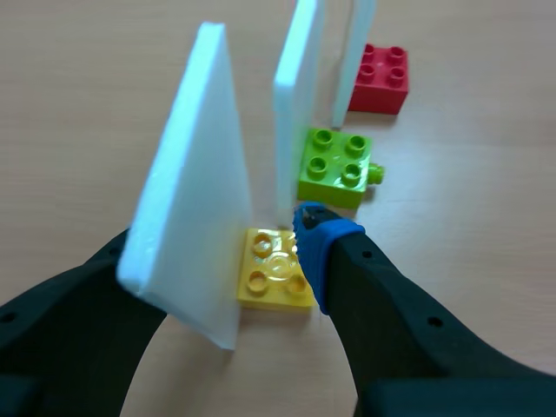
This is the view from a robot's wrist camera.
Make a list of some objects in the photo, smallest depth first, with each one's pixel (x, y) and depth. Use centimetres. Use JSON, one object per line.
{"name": "yellow toy brick", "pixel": [272, 276], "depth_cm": 15.4}
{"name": "green toy brick", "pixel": [336, 168], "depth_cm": 16.8}
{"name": "red toy brick", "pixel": [381, 85], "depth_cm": 18.7}

